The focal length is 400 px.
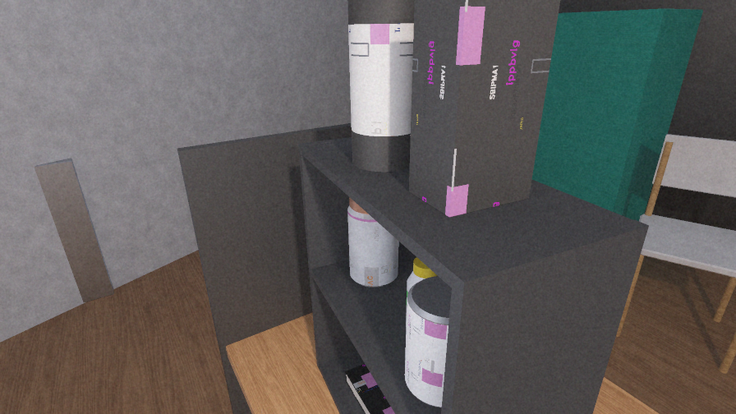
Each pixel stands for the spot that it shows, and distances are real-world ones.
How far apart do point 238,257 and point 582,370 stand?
22.18 inches

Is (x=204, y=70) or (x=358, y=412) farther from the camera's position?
(x=204, y=70)

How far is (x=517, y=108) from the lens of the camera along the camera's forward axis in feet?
1.072

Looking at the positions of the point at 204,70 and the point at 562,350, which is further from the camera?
the point at 204,70

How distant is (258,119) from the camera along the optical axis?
2.785m

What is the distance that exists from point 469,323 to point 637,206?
2.567 meters

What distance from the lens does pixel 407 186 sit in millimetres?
405

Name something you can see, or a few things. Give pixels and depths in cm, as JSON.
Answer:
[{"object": "jar", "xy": [370, 249], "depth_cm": 55.4}]

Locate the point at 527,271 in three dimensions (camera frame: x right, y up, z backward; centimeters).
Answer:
(10.9, -4.4, -27.4)

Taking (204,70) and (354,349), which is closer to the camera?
(354,349)

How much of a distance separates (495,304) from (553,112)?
7.852ft

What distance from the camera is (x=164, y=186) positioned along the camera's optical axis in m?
2.340

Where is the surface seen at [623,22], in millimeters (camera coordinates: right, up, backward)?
(1233, 889, -1942)

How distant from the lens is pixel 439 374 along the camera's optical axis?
0.377m

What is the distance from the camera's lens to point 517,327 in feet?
0.962

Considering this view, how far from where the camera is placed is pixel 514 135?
13.21 inches

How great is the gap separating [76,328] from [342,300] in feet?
6.530

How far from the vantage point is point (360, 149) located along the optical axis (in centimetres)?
45.0
